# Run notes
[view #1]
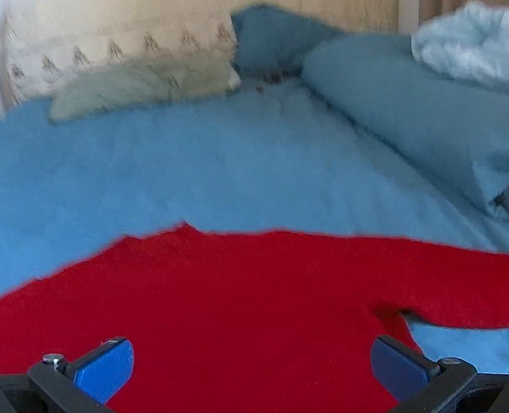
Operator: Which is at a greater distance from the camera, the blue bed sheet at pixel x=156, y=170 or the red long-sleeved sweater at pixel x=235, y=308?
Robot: blue bed sheet
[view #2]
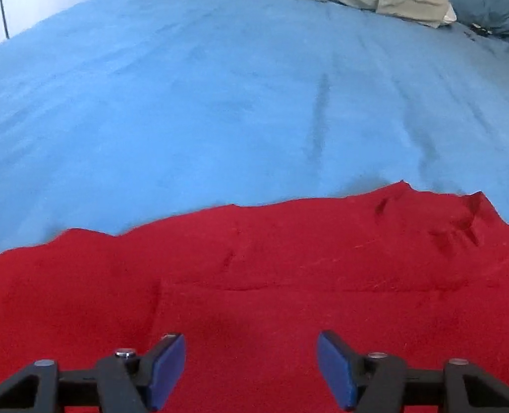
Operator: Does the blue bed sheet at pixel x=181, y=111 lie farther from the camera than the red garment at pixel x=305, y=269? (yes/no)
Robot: yes
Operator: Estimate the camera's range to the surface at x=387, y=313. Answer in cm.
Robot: 20.1
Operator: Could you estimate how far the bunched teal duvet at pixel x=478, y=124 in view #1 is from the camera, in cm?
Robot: 50.8
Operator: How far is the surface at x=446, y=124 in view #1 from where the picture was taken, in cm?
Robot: 55.4
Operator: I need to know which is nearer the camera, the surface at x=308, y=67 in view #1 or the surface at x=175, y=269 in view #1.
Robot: surface at x=175, y=269 in view #1
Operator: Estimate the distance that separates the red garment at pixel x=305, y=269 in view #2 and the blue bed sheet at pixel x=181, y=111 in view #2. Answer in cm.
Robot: 21.4
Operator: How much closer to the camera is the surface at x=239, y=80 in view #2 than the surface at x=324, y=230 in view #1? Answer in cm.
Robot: 7.0
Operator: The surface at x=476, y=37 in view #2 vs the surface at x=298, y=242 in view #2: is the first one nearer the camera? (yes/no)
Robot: no
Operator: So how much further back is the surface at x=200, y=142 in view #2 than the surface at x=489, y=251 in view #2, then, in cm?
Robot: 7.0
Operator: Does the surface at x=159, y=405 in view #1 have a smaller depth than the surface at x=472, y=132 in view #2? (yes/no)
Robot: yes
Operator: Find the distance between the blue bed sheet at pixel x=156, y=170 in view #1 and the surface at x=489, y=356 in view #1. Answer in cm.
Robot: 59.9
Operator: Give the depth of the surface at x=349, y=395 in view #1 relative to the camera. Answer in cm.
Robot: 26.1
